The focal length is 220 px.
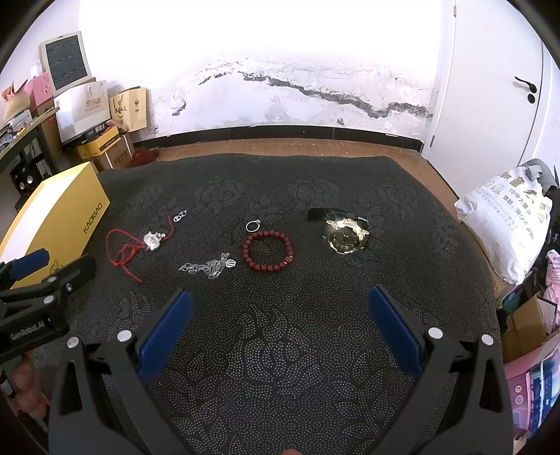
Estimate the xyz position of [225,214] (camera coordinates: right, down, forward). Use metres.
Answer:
(-0.085, -0.023, 0.321)

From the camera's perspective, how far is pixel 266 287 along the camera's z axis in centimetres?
24.0

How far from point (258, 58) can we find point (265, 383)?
5.195 ft

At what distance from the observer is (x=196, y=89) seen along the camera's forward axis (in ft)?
3.985

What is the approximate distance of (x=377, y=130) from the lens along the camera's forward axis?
1.444 metres

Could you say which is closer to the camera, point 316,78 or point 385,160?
point 385,160

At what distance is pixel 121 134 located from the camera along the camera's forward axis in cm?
111.0

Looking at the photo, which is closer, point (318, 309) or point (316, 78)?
point (318, 309)

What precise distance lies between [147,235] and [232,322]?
0.191 metres

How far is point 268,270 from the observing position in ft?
0.823

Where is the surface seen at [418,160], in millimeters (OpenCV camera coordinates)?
(1098, -561, 1410)

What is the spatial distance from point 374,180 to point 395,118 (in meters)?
1.426

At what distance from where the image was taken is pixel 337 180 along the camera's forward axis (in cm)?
38.3

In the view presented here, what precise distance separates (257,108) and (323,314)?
1.509m

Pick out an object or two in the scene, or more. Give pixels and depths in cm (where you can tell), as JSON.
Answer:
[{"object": "dark red bead bracelet", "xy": [268, 249]}, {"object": "open yellow box", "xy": [60, 214]}, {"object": "gold watch", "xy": [345, 235], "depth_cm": 25.2}, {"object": "silver pendant", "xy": [152, 242], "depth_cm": 27.7}, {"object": "small silver ring", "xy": [253, 226]}, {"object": "dark patterned mat", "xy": [280, 350], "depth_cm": 19.0}]

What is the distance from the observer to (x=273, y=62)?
1112 millimetres

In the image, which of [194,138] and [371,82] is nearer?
[371,82]

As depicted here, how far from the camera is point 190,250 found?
27.3 cm
